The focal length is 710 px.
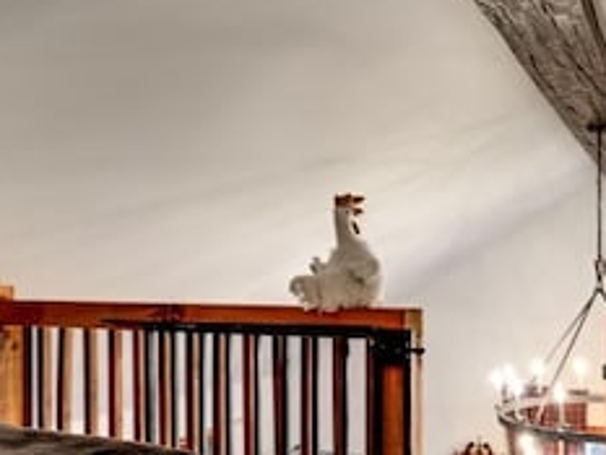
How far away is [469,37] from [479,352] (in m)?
3.85

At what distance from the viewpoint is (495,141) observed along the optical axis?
3.80 meters

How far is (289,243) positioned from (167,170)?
4.51 feet

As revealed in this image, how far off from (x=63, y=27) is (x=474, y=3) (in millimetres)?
1162

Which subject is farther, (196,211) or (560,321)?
(560,321)

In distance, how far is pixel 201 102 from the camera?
2.43m

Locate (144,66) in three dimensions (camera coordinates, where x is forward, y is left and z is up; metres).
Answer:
(2.15, 0.39, 0.41)

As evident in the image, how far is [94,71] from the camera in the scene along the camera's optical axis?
6.87 feet

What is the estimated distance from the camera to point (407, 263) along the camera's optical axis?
5.31 metres

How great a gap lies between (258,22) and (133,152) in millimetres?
660

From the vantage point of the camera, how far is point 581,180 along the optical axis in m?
5.28

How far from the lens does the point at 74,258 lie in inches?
122

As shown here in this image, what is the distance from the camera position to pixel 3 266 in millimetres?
2919

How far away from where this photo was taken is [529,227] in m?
5.85

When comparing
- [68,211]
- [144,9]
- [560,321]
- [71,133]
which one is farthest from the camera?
[560,321]

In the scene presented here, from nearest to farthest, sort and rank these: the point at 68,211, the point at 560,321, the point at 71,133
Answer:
the point at 71,133, the point at 68,211, the point at 560,321

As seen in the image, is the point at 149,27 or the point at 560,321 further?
the point at 560,321

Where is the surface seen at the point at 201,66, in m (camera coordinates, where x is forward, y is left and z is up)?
(2.25, 0.26, 0.44)

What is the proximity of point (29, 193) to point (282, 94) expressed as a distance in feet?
2.81

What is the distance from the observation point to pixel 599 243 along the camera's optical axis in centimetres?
506

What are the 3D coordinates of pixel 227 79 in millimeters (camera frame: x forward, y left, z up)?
(2361, 198, 426)

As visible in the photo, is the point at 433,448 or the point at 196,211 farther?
the point at 433,448

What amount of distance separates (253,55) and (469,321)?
4.26m
